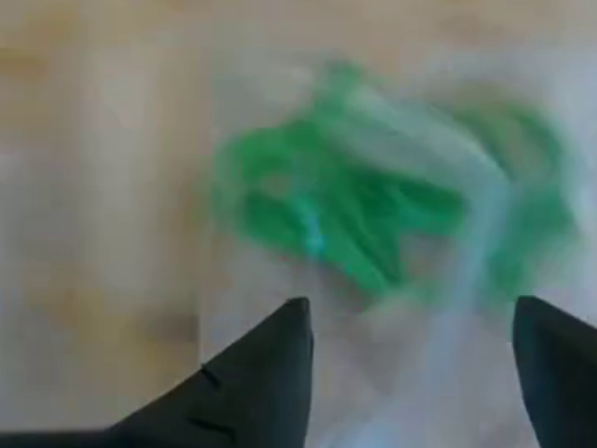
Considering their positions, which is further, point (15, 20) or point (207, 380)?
point (15, 20)

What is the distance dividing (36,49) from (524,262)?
15.9 cm

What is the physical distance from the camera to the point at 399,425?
16.3cm

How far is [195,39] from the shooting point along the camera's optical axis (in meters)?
0.15

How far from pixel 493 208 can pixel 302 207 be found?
71mm

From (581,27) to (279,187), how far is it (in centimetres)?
14.9

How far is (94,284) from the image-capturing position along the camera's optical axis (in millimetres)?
138

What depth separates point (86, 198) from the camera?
0.14 m

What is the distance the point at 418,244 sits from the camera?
17.2 cm

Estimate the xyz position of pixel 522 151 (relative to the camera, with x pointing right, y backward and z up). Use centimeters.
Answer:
(8.2, -19.2, 2.7)

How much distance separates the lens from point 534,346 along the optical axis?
0.09 meters

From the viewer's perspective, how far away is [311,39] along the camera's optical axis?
0.17 meters

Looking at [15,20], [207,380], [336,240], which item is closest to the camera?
[207,380]

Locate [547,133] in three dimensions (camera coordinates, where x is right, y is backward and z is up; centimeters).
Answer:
(9.4, -19.8, 3.4)

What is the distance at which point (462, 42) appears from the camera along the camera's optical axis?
0.614 ft

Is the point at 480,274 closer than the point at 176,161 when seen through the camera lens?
No

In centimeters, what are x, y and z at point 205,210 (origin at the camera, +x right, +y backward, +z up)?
(-2.4, -14.9, 0.3)

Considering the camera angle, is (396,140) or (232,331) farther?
(396,140)

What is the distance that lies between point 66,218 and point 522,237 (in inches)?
5.63

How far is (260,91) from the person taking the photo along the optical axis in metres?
0.16

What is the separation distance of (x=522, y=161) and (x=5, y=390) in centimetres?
17.0

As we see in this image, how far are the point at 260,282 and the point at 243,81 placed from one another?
0.185ft

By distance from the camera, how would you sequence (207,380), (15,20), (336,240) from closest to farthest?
(207,380) → (15,20) → (336,240)
